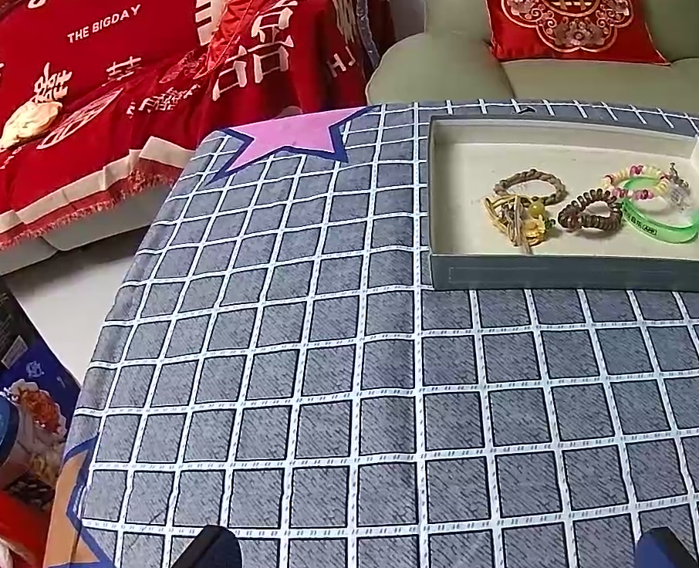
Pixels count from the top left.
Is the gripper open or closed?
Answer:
It is open.
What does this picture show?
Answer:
A shallow grey box holding bracelets and hair ties sits on a table covered with a checked cloth, with sofas behind it.
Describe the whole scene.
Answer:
A table with a grey and white checked cloth decorated with stars fills most of the view, and an open box of small accessories sits on its far right side. Behind it are a sofa draped in a red cover with white lettering and a pale green sofa with a red cushion. Two dark gripper tips show at the bottom edge.
Pick the nearer of the red-covered sofa located at (108, 59) and the grey shallow tray located at (602, 275).
Answer:
grey shallow tray
